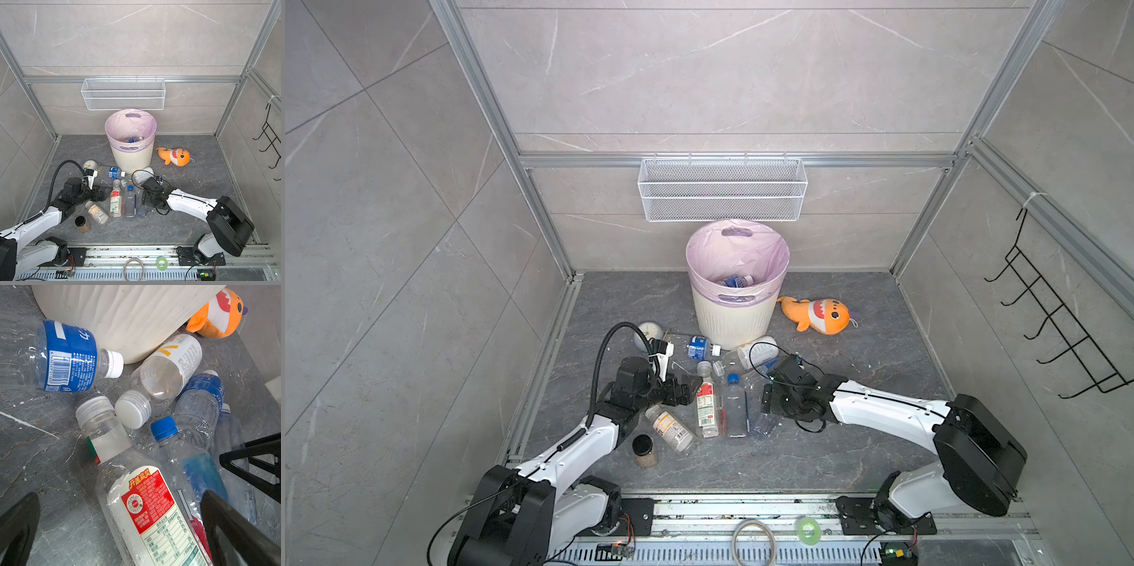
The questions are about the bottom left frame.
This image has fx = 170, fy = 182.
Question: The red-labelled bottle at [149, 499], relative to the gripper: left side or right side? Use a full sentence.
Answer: Aligning the TCP with the red-labelled bottle at [149, 499] requires a shift to the right.

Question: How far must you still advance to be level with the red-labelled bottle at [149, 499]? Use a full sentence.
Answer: Along where the gripper points, the separation between its tips and the red-labelled bottle at [149, 499] is 3.0 centimeters.

